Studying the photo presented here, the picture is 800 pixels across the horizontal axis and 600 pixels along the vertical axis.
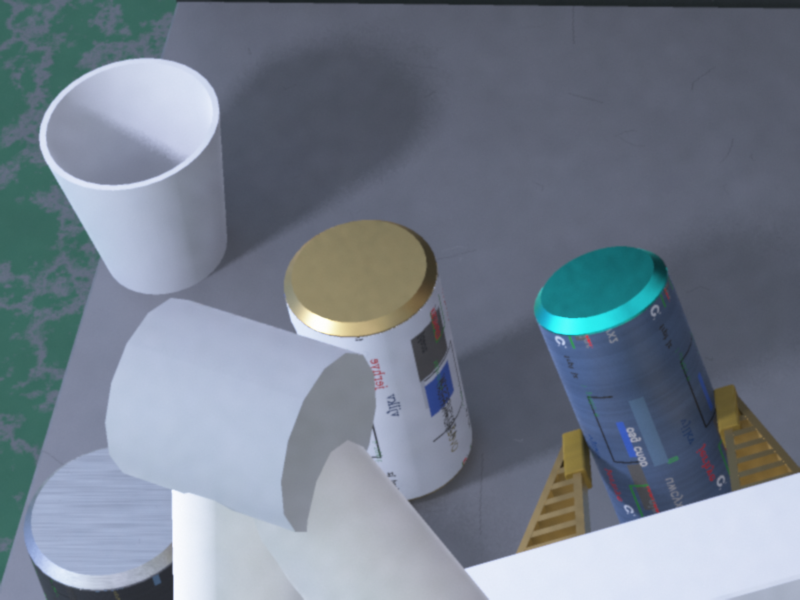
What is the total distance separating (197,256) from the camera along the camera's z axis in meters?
1.532

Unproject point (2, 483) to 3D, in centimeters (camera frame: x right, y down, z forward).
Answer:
(-29.8, 13.8, 242.9)

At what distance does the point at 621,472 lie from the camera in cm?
124.2

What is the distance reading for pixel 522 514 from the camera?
1.426 metres

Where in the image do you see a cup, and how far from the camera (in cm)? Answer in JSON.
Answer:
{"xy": [135, 145], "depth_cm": 155.7}

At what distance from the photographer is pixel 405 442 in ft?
4.614

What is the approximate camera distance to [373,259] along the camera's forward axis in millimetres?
1373

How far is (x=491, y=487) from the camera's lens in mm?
1439

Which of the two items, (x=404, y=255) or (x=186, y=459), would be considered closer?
(x=186, y=459)

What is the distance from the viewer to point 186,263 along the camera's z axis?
1531 mm

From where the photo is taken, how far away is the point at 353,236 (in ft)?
4.541

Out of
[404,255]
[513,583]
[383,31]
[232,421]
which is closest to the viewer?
[232,421]

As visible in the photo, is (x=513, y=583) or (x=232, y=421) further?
(x=513, y=583)

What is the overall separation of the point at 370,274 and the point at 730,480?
0.231m

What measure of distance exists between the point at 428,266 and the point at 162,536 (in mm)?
165

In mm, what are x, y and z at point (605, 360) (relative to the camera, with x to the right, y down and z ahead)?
(77, 23, 1209)

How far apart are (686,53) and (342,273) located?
304 mm

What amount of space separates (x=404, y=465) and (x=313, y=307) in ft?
0.320
